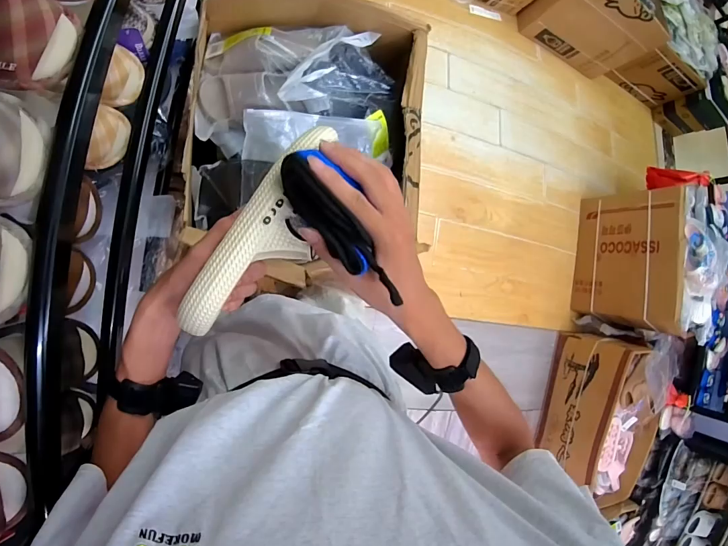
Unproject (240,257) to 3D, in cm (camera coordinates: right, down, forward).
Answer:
(-10.4, -1.4, 33.8)

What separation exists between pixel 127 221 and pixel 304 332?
0.30 meters

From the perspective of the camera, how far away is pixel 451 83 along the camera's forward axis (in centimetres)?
176.7

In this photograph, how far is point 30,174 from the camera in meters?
0.26

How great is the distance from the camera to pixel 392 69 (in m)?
0.85

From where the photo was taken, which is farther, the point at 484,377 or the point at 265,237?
the point at 484,377

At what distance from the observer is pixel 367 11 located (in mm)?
738

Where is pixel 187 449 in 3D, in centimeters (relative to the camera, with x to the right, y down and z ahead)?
(-13.2, 14.1, 28.2)

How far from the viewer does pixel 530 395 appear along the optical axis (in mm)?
1870

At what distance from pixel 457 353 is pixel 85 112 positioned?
1.408ft

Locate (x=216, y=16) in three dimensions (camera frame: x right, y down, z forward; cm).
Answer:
(-27.3, -53.4, 69.0)

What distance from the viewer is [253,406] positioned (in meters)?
0.35

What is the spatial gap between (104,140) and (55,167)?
0.22 metres

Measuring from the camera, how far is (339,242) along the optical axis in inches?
12.97

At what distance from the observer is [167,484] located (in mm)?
248

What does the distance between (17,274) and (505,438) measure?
0.53 metres

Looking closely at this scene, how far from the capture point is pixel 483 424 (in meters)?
0.43

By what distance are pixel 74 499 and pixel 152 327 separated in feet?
0.62

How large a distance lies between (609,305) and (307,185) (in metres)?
1.93
